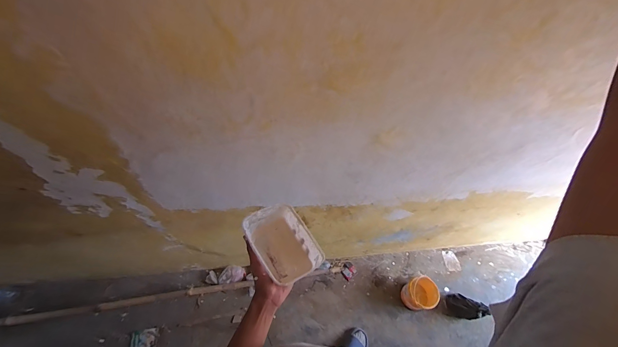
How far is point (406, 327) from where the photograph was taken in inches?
59.65

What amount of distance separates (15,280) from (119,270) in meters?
0.428

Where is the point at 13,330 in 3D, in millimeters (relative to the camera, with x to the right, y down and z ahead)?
(-1328, 708, 1261)

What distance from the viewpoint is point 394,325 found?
1.530 meters

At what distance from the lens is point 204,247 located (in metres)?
1.265

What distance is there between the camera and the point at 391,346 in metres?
1.486

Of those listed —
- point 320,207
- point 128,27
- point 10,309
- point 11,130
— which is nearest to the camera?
point 128,27

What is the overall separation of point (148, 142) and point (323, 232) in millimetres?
843

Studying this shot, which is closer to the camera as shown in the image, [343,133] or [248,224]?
[248,224]

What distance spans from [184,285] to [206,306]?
0.507ft

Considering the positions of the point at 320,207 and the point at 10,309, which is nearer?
the point at 320,207

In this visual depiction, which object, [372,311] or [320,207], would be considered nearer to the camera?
[320,207]

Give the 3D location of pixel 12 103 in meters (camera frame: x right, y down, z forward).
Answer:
(-0.546, -0.128, 0.516)

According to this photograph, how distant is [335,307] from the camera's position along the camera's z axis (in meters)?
1.545

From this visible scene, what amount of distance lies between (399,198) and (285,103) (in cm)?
68.4

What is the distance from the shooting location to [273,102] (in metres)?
0.599

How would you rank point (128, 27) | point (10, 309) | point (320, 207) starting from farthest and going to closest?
point (10, 309), point (320, 207), point (128, 27)

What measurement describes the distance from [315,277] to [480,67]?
134.6cm

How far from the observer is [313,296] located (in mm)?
1558

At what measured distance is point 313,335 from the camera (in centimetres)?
145.9

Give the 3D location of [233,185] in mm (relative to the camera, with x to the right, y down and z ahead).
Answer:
(-233, 36, 865)

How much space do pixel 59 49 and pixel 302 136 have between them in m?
0.470

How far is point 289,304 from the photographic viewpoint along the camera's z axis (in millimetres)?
1512
